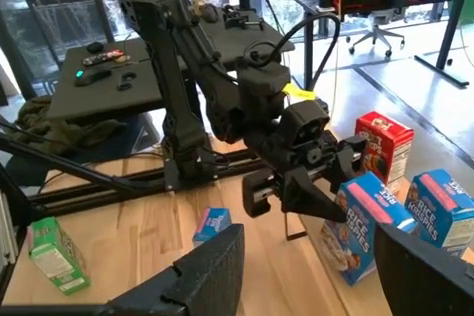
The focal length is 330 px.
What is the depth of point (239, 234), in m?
0.098
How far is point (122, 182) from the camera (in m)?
0.728
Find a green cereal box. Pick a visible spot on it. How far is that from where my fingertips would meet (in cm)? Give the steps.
Where the fingertips would meet: pixel (314, 235), depth ≈ 10.9 cm
Green cereal box: pixel (54, 254), depth ≈ 51.0 cm
Ahead = object depth − fingertip depth = 51.0 − 10.9 = 40.1 cm
Right of the fingertips ≈ -37.3 cm
Down from the fingertips ≈ 9.9 cm
Total distance = √(ahead² + right² + down²) = √(40.1² + (-37.3)² + 9.9²) = 55.7 cm
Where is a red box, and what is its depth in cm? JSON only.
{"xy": [388, 135], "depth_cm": 44.9}
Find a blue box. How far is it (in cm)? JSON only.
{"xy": [448, 213], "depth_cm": 33.0}
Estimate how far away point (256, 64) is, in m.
0.412
